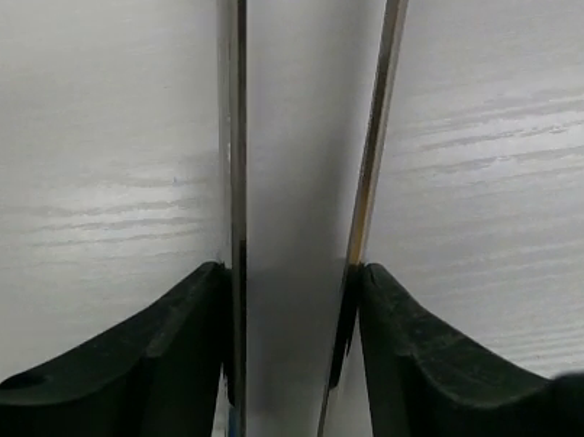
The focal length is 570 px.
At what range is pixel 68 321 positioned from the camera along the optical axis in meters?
0.15

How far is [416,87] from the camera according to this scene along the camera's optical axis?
0.14 metres

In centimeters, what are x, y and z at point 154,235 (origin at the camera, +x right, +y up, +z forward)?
(-3.6, -0.4, 15.2)

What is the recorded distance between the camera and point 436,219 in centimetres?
14.9

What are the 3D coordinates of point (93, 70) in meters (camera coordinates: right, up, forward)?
(-0.051, 0.038, 0.146)

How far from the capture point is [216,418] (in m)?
0.16

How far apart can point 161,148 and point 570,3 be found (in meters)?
0.11

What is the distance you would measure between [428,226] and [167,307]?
0.07m

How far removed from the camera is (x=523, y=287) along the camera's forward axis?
15.1 centimetres

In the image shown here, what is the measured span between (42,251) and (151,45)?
61 mm

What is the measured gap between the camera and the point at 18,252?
0.15m

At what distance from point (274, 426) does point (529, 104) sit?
4.36 inches

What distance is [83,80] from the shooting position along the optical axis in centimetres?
14.7

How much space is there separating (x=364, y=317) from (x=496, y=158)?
5.7cm

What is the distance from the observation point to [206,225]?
0.15 m

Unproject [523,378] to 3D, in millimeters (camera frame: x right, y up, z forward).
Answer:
(29, -20, 70)

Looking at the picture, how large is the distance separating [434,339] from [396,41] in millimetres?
84

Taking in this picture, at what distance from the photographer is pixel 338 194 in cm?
14.9
